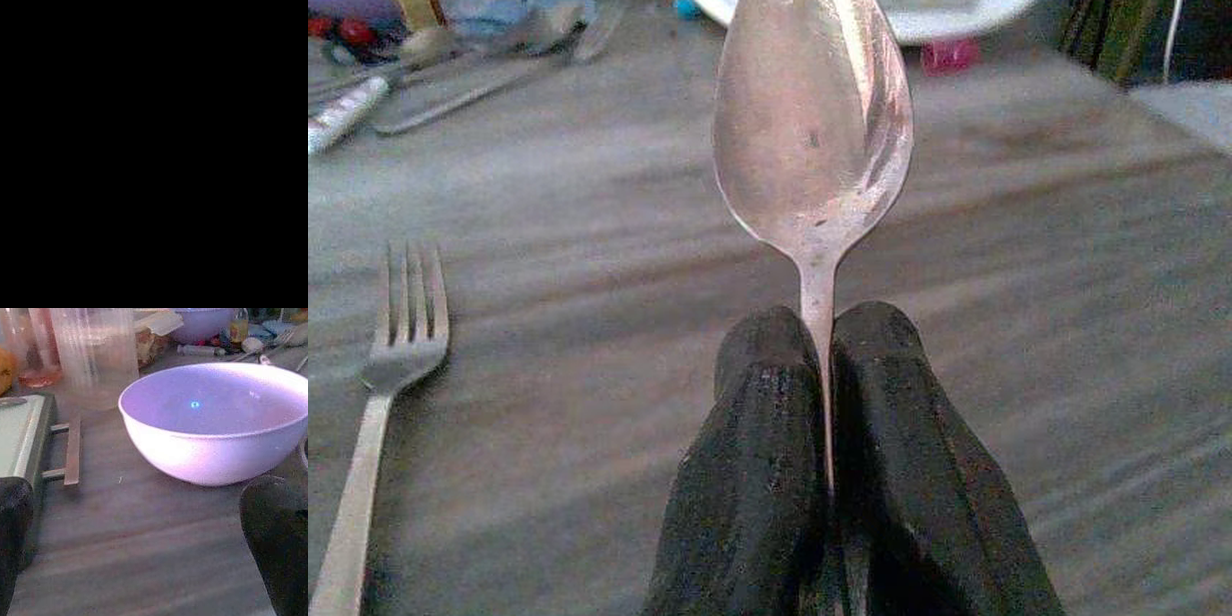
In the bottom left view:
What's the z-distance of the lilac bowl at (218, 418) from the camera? 31.6 cm from the camera.
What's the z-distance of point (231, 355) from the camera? 55.3 cm from the camera.
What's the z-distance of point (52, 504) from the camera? 27.2 cm from the camera.
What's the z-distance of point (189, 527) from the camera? 24.2 cm from the camera.
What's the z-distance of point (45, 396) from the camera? 42.1 cm from the camera.
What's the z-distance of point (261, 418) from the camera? 30.2 cm from the camera.
